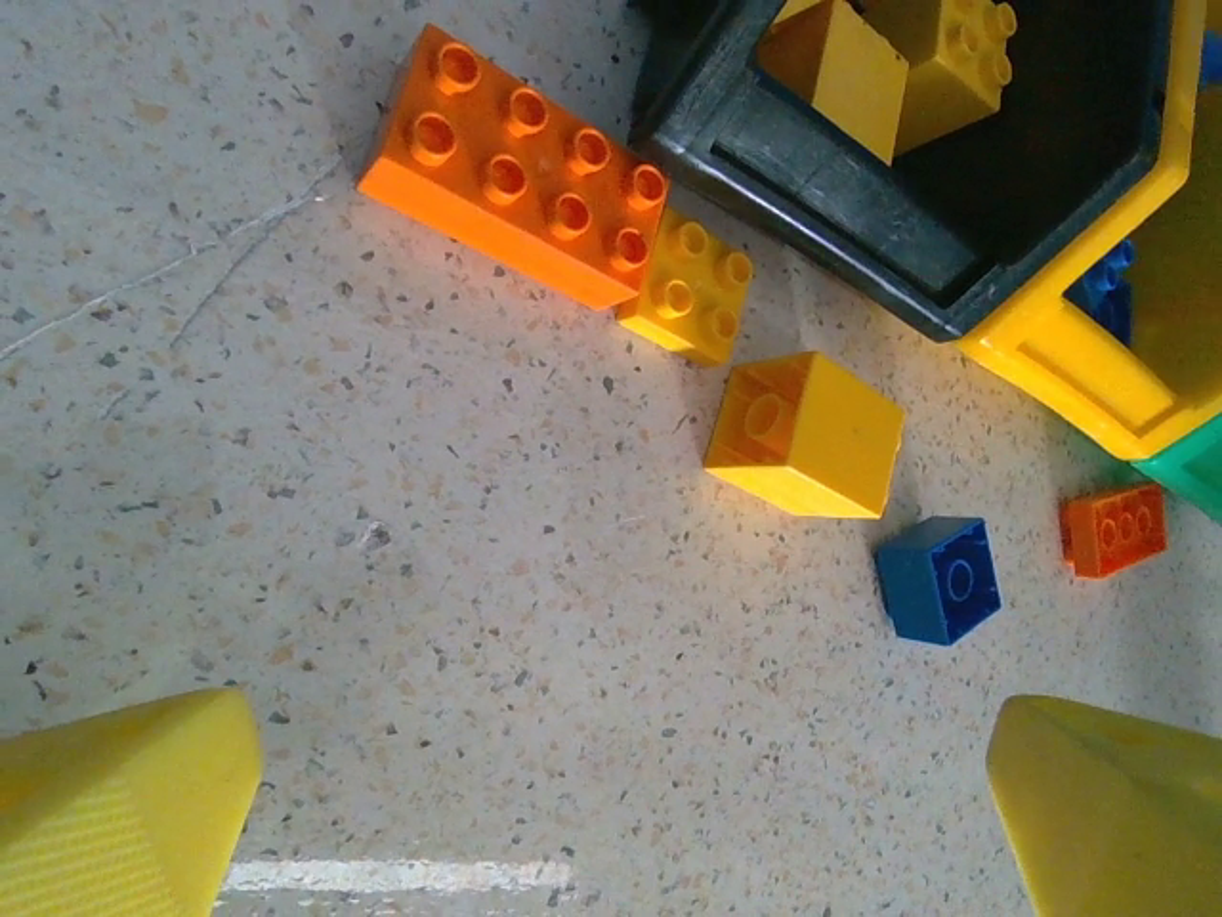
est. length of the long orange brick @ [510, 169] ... 6 cm.
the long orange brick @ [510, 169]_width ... 3 cm.
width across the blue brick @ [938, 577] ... 4 cm.
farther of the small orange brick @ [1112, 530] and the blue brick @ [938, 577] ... The small orange brick.
